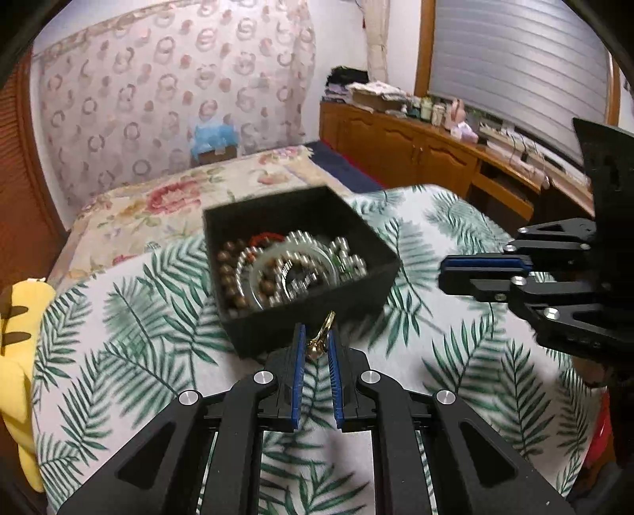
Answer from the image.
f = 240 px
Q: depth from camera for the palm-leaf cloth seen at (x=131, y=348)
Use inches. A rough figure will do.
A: 6 in
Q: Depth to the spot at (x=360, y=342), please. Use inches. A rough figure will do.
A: 7 in
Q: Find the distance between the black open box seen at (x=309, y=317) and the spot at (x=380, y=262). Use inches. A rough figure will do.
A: 3 in
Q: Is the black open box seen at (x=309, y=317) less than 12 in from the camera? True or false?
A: true
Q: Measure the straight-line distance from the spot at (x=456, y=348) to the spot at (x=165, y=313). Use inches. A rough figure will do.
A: 10 in
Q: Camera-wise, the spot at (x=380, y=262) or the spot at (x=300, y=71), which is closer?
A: the spot at (x=380, y=262)
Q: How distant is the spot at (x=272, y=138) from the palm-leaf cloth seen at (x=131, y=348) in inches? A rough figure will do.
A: 82 in
